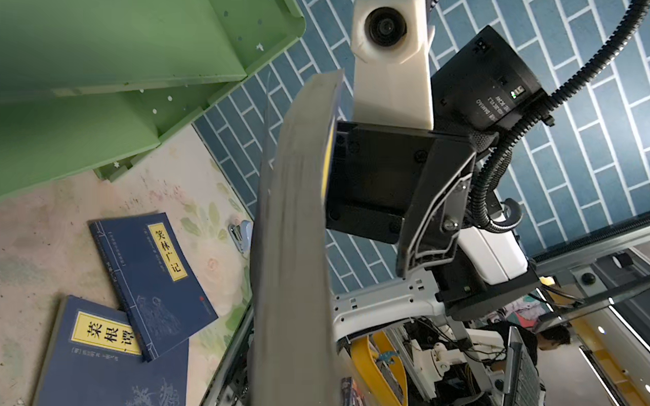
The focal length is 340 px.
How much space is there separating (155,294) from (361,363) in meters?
0.67

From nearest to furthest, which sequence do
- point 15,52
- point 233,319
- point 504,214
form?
point 15,52, point 504,214, point 233,319

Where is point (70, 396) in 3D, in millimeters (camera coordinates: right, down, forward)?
(-263, 186, 328)

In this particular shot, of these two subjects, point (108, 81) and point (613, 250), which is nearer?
point (108, 81)

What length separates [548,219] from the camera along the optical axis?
0.81 m

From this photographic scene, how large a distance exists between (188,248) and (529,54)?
70.8 cm

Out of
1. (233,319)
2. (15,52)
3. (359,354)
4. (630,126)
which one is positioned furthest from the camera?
(359,354)

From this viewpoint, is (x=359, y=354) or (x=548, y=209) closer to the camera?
(x=548, y=209)

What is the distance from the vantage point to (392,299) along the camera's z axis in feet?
1.80

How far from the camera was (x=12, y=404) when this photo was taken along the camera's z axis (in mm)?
291

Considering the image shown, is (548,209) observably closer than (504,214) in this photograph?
No

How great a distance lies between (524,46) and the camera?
2.249ft

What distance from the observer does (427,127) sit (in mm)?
195

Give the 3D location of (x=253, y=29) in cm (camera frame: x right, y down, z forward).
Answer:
(-8.4, -18.5, 38.4)

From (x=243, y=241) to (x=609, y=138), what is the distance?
74.1 cm

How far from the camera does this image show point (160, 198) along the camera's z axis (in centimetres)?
57.1

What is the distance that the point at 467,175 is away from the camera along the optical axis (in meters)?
0.19

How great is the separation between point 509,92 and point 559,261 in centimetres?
72.2

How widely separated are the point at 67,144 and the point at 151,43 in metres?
0.16

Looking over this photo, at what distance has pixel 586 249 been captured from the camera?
79.8 centimetres

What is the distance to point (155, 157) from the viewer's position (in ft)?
1.98

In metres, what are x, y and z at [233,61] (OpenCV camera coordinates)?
(-0.104, -0.146, 0.371)

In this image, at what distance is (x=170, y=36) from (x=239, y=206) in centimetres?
55.0
